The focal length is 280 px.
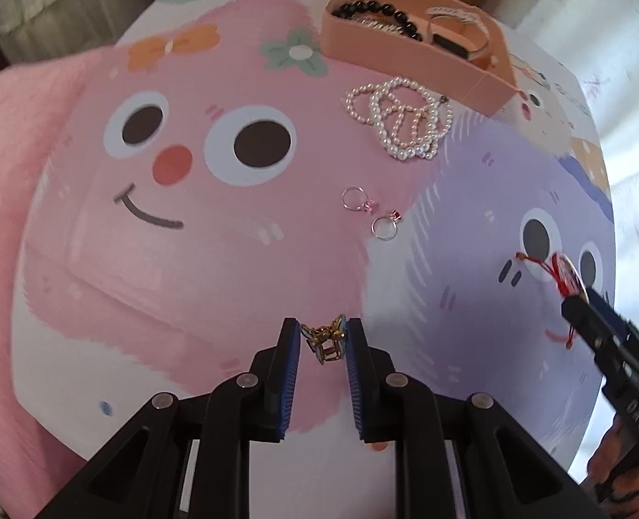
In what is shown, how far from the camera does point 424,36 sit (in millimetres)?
220

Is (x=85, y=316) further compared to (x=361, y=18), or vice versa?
(x=361, y=18)

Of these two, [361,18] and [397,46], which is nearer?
[397,46]

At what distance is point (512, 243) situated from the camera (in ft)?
0.651

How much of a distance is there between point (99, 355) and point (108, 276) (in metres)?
0.064

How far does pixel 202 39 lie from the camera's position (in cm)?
20.1

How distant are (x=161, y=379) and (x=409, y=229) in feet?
0.680

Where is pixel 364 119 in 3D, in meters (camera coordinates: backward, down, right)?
(-0.200, -0.110, 0.035)

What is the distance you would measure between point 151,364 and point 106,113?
230mm

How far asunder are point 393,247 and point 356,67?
16.3 cm

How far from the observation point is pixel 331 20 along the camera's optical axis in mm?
163

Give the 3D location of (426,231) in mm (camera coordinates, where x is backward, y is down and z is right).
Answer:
(-193, -20, 77)

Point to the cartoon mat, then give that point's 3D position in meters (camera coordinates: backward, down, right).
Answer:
(220,282), at (-0.178, 0.015, -0.065)

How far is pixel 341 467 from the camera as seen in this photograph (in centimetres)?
16.8

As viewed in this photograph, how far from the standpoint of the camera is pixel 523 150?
8.40 inches

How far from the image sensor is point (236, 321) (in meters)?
0.176

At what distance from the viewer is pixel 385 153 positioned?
198mm

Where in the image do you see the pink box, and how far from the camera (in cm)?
[451, 66], 17.4 cm
